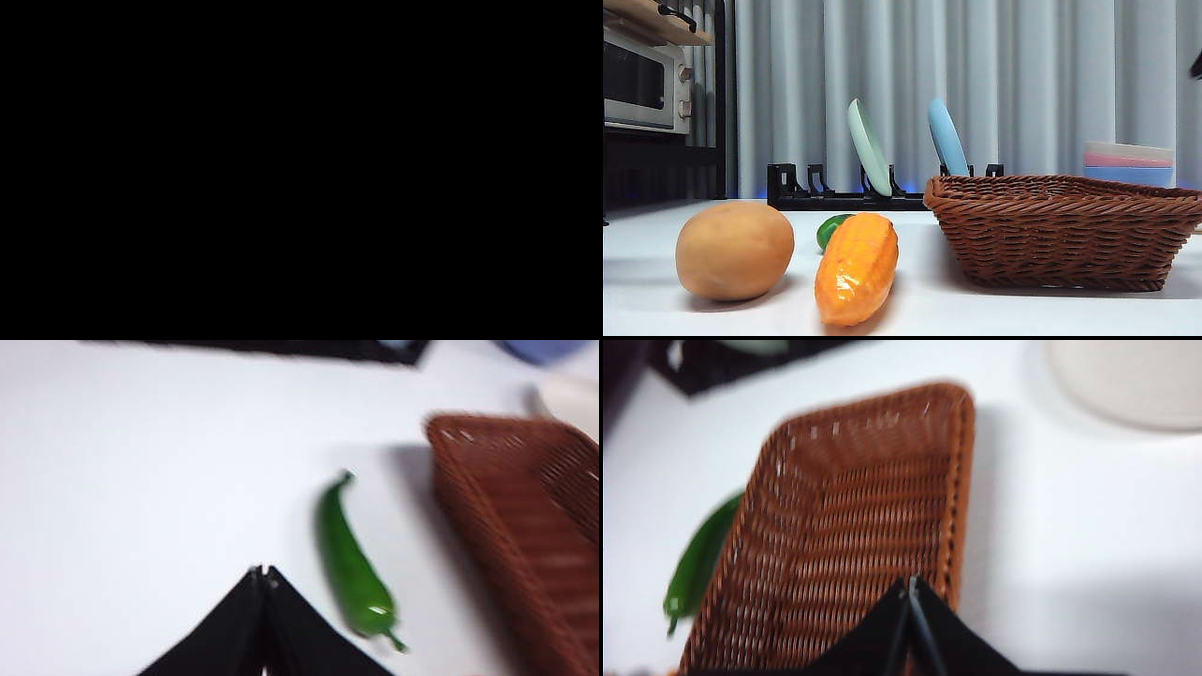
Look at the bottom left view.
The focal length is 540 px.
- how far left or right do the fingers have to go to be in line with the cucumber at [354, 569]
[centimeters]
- 6.3 cm right
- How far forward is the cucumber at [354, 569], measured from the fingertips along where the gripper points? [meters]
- 0.210 m
